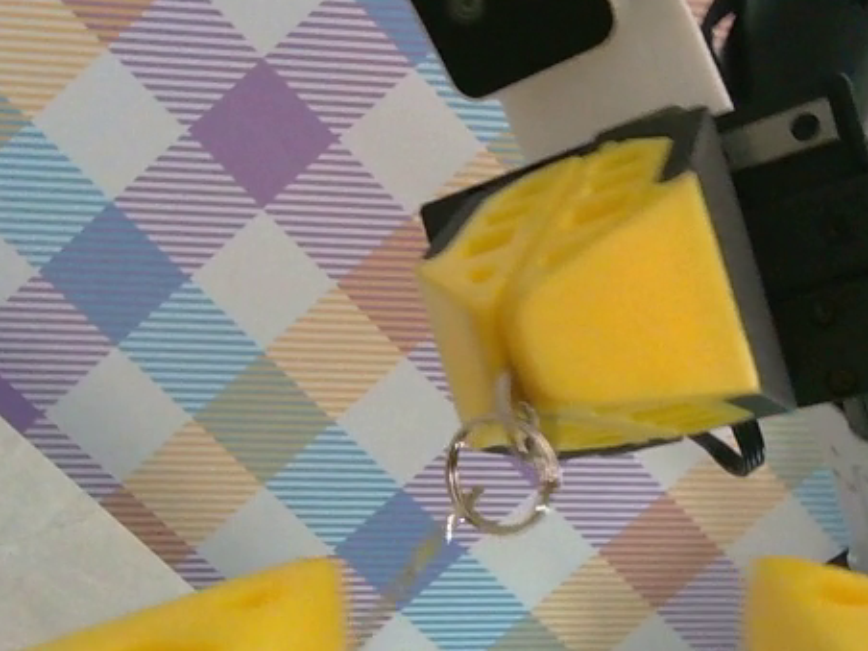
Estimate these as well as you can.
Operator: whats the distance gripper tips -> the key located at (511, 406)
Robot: 0.9 in
